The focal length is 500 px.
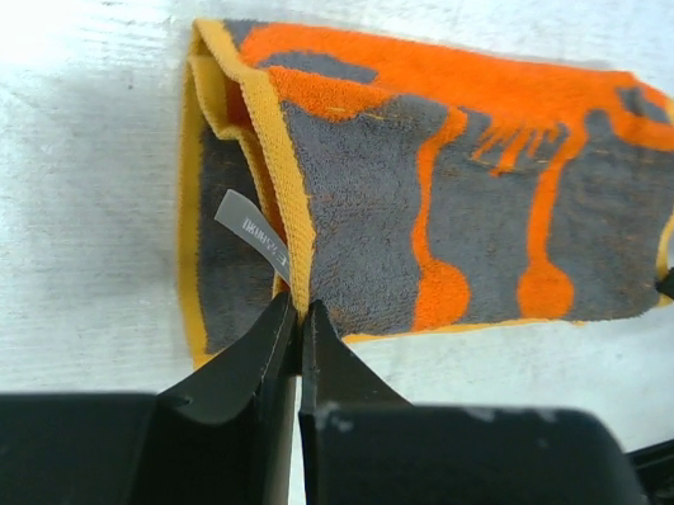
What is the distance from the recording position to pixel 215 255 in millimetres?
199

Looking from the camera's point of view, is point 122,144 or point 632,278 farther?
point 632,278

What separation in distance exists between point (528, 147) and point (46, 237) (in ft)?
0.68

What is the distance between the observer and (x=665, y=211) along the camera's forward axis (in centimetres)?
25.9

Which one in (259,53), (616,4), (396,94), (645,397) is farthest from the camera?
(645,397)

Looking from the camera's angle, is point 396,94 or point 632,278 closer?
point 396,94

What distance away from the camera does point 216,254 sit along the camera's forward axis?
7.82 inches

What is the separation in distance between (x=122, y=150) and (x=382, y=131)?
0.10m

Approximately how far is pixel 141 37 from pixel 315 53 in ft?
0.20

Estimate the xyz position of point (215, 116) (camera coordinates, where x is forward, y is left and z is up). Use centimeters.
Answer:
(17.0, 4.2, 4.7)

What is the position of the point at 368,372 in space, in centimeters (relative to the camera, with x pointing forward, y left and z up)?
(8.9, -0.6, -2.1)

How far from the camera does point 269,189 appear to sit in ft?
0.55

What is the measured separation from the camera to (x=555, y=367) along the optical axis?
1.078ft

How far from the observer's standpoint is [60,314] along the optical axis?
183mm

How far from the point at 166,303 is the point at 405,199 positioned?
0.11 meters

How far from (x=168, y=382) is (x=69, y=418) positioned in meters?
0.19

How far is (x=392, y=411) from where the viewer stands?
0.03m

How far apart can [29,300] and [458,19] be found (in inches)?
8.21

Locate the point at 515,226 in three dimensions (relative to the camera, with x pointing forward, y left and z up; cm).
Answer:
(24.6, -8.7, 1.3)

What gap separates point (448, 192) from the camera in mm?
224

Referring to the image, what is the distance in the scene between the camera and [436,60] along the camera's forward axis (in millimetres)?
212

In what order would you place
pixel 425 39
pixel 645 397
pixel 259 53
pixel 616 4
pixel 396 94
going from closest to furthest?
pixel 259 53 < pixel 396 94 < pixel 425 39 < pixel 616 4 < pixel 645 397
